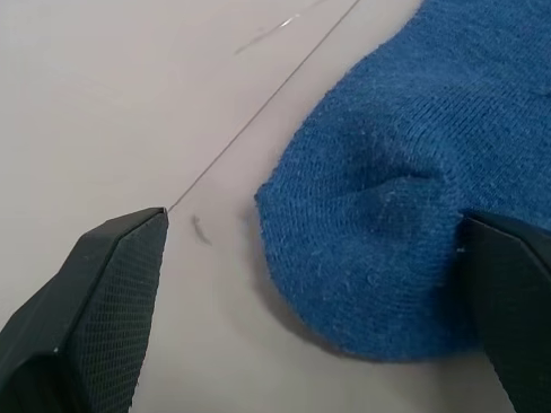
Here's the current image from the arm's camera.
Which is closer: the spot at pixel <261, 42>, the spot at pixel <497, 208>?
Answer:
The spot at pixel <497, 208>.
what depth is the spot at pixel <458, 234> at
(in millimetres)
Answer:
Roughly 94 millimeters.
Work out which of the spot at pixel <238, 29> and the spot at pixel <311, 191> is closer to the camera.
Answer:
The spot at pixel <311, 191>.
Which of the spot at pixel <404, 29> and the spot at pixel <96, 252> is at the front, depth-wise?
Answer:
The spot at pixel <96, 252>.
